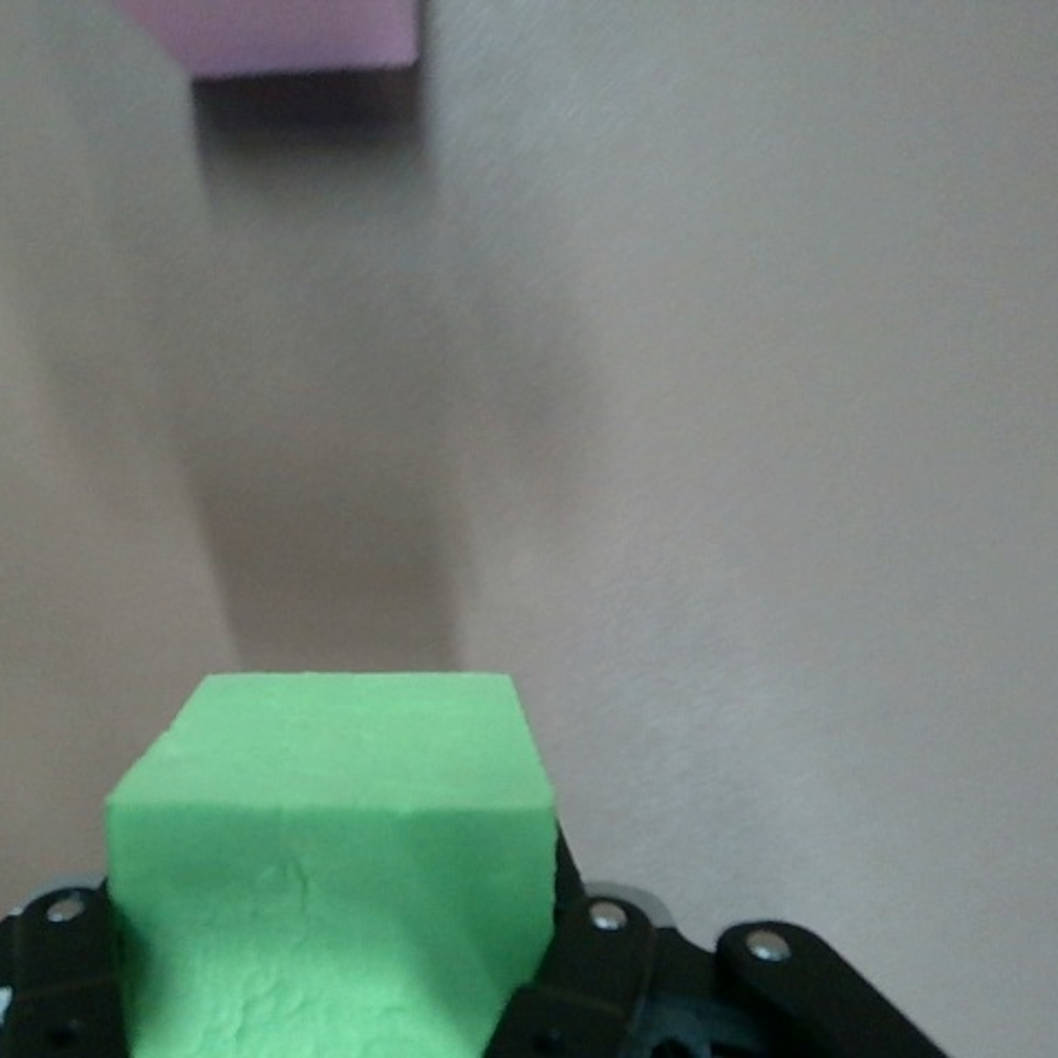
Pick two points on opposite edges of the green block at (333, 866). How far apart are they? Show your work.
Actual size ≈ 5.7 cm
Opposite edges: (109, 866), (554, 866)
Size in pixels = 554 − 109 = 445 px
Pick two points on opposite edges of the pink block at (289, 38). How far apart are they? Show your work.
Actual size ≈ 6.0 cm
Opposite edges: (157, 38), (415, 38)
Size in pixels = 415 − 157 = 258 px
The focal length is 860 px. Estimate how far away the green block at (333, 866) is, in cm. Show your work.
Depth = focal length × actual size ÷ size in pixels = 860 × 5.7 ÷ 445 = 11.0 cm
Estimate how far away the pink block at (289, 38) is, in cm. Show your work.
Depth = focal length × actual size ÷ size in pixels = 860 × 6.0 ÷ 258 = 20.0 cm
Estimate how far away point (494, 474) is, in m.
0.228
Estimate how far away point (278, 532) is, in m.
0.238
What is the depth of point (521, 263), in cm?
21.7
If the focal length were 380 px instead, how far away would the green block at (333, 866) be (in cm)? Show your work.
Depth = focal length × actual size ÷ size in pixels = 380 × 5.7 ÷ 445 = 4.9 cm
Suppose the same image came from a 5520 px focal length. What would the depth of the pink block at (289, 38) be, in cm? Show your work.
Depth = focal length × actual size ÷ size in pixels = 5520 × 6.0 ÷ 258 = 128.4 cm
